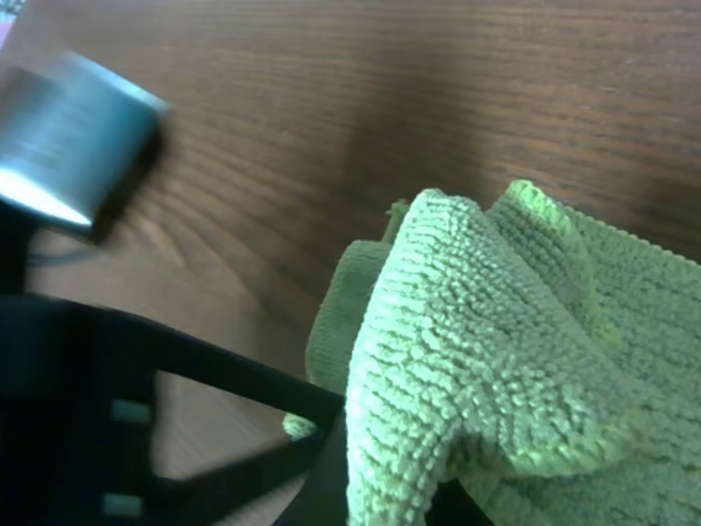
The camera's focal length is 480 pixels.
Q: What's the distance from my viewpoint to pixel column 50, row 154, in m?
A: It's about 0.121 m away.
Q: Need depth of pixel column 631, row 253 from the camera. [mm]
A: Looks like 150 mm.
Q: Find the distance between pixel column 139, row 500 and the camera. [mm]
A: Roughly 115 mm from the viewpoint.
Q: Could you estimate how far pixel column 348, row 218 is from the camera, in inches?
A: Looks like 9.0 in.
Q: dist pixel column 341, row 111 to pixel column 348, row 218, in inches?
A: I'd say 2.5 in.
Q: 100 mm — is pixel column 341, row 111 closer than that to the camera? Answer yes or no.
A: no
